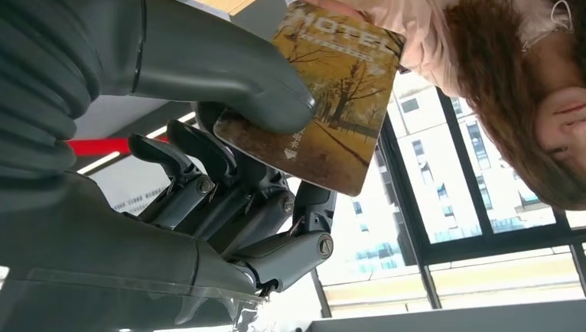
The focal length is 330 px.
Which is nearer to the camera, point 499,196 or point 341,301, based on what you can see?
point 499,196

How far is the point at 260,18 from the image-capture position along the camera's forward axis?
3.627 ft

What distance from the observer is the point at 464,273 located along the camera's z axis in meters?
3.569

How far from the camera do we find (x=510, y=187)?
126.64 inches

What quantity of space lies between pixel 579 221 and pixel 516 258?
68.5cm

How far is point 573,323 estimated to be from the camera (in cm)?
252.4

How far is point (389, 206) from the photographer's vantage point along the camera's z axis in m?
3.823

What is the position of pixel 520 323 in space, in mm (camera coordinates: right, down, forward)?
(1949, 1353, 2724)

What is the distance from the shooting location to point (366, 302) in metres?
4.076

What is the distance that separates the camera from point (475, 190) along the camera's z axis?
10.961ft

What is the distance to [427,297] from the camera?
3.645 meters

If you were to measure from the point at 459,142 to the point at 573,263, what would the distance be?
5.220 feet

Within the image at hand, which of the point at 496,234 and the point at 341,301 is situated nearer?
the point at 496,234

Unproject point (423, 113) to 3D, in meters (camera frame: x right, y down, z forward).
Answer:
(1.416, -0.569, 3.550)

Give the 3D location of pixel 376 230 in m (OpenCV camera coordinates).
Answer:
(0.997, 0.776, 3.921)

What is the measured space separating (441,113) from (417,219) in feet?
3.859

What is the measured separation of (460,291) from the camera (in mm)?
3603

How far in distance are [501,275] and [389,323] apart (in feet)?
4.299

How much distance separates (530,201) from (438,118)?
3.928ft

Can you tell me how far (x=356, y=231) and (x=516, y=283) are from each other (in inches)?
69.13
